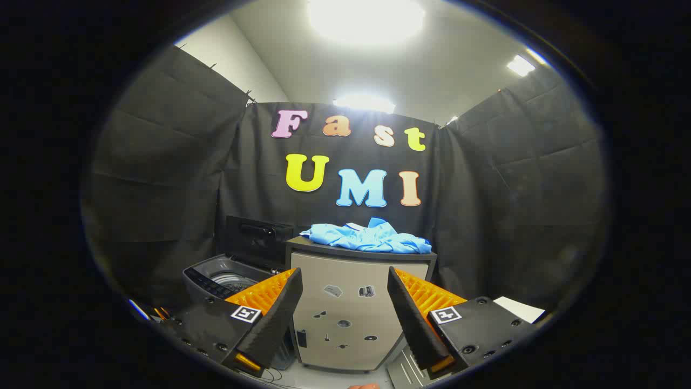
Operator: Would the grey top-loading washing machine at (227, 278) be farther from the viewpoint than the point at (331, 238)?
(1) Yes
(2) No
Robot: (1)
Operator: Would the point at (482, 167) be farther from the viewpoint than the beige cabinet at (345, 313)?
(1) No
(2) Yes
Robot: (2)
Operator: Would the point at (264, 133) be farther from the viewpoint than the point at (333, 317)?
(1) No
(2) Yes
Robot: (2)
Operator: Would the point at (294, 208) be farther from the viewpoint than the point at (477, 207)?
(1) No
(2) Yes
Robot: (2)
